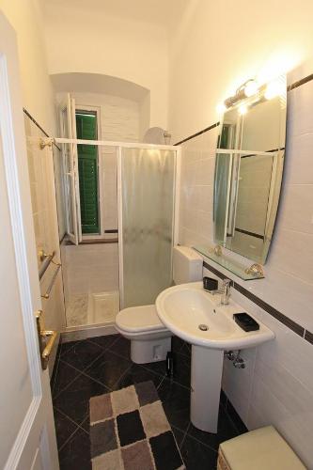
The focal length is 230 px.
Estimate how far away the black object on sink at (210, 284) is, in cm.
158.6
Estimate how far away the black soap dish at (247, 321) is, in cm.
122.2
